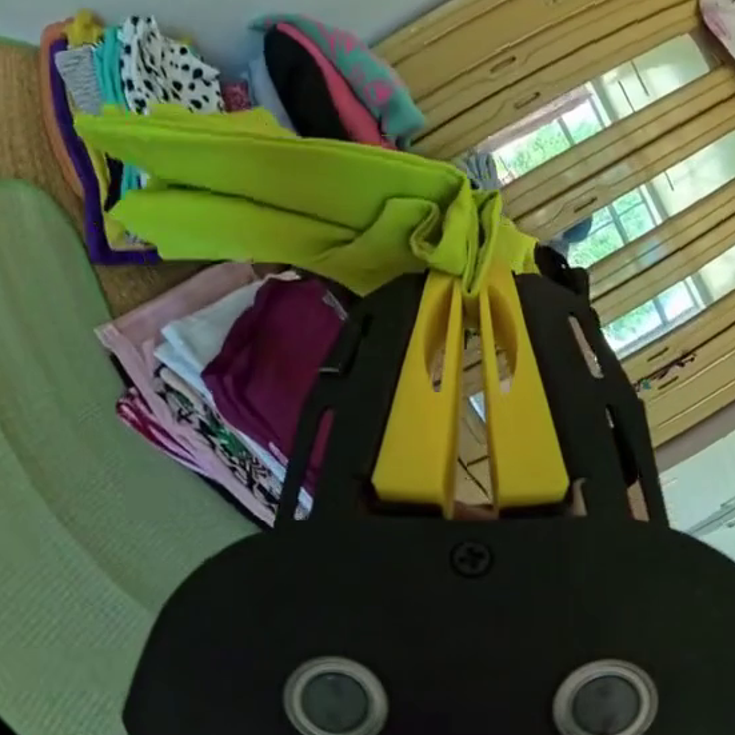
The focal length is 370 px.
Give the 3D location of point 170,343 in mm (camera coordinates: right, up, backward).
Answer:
(-285, 21, -520)

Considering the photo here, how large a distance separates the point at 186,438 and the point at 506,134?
4.208 ft

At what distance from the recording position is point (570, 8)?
77.6cm

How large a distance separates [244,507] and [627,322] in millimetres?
1451

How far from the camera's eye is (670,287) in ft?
3.696

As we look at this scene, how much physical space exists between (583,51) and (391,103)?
2.551 feet

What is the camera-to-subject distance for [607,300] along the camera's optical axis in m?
1.221

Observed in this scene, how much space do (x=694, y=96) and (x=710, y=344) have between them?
3.504 ft

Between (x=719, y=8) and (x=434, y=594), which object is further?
(x=719, y=8)

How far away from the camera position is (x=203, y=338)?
511 millimetres

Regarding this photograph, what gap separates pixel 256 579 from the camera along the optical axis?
5.8 cm

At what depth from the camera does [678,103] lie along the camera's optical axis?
80.1cm

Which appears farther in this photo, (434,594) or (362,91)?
(362,91)

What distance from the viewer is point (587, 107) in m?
0.940

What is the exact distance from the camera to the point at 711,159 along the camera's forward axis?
858 mm

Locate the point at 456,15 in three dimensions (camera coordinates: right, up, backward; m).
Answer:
(0.242, 1.250, -0.936)

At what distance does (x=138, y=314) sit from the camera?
1.792 ft

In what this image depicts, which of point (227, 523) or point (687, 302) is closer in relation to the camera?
point (227, 523)

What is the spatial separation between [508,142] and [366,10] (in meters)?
0.694

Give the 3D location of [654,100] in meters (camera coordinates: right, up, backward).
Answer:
(0.996, 0.935, -0.838)

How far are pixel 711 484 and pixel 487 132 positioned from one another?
6.586 ft
